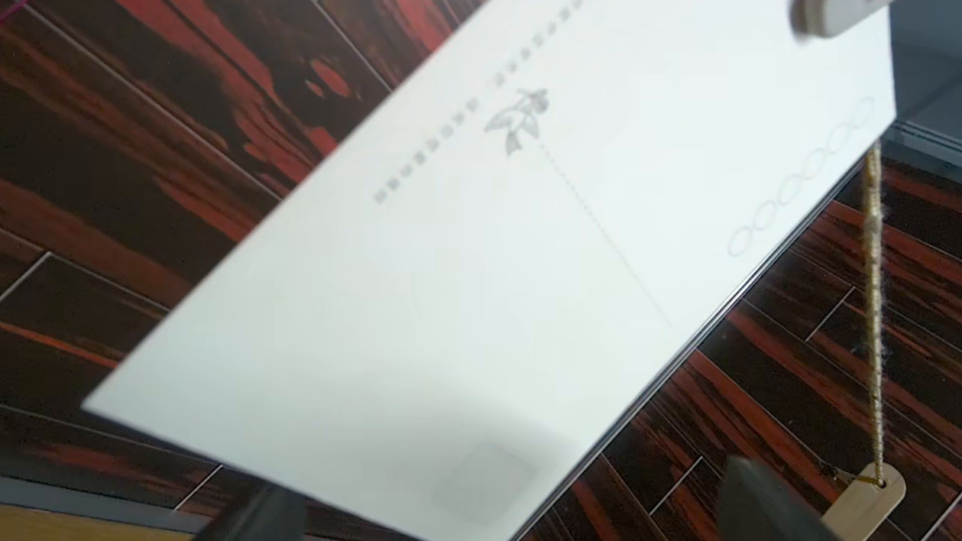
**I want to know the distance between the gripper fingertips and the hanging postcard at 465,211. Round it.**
Close to 5 cm.

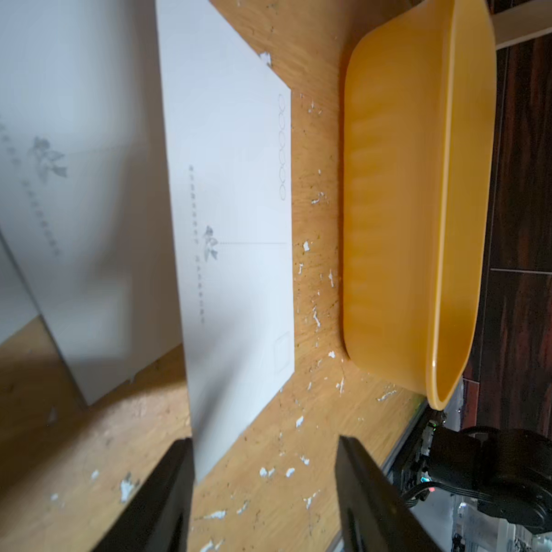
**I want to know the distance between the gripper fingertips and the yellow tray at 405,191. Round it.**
Close to 15 cm.

